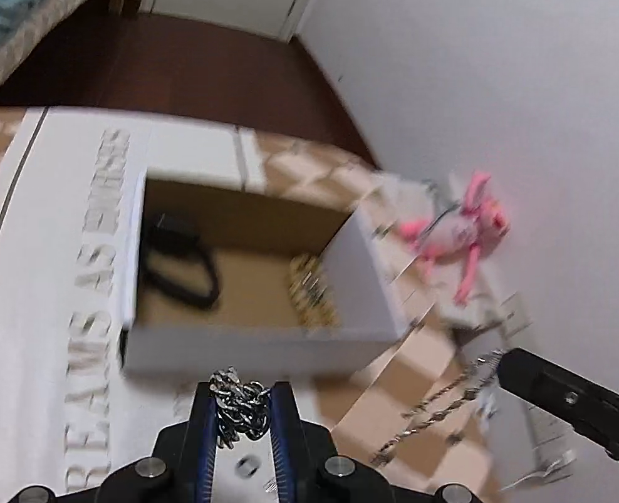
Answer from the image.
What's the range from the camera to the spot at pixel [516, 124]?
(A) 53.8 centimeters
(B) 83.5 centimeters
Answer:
(B) 83.5 centimeters
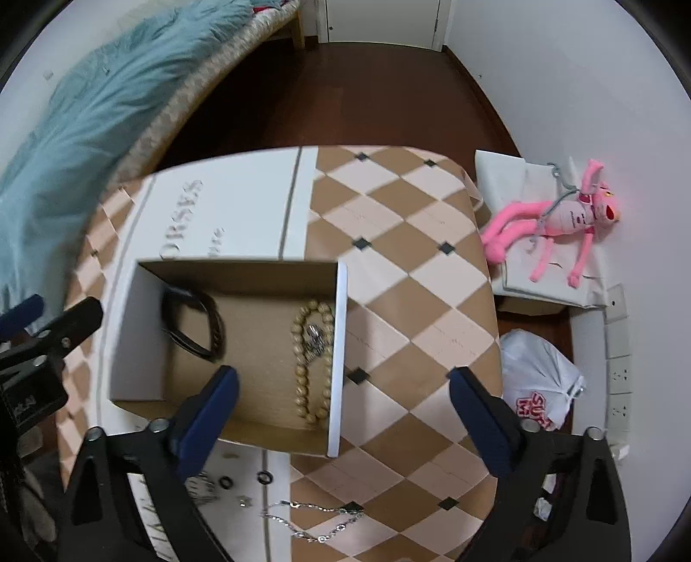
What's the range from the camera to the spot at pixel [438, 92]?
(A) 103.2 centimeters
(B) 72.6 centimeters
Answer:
(A) 103.2 centimeters
